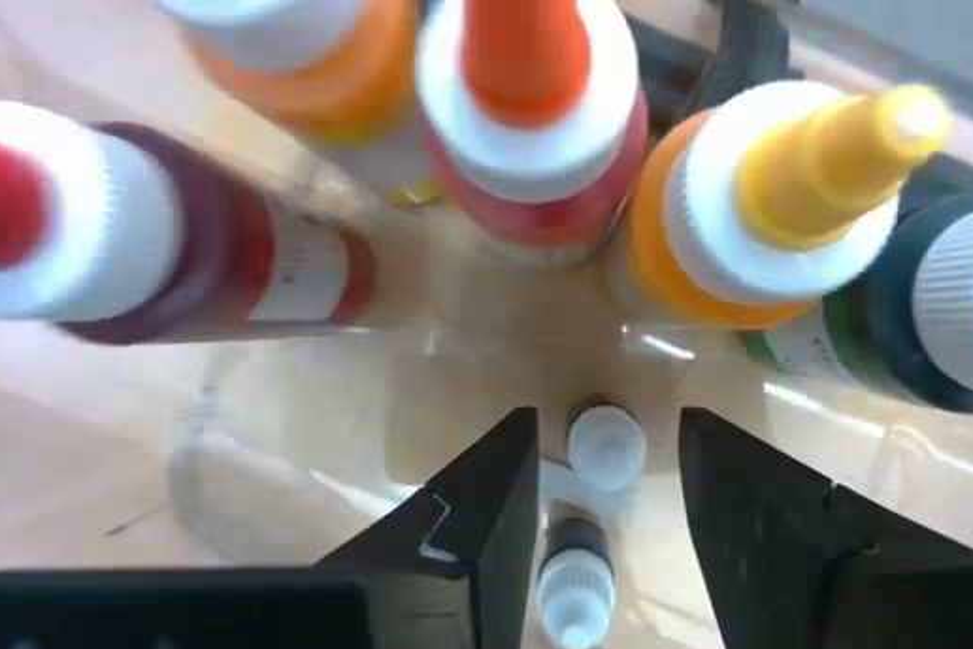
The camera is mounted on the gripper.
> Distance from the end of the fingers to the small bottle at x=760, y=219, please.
About 5.1 cm
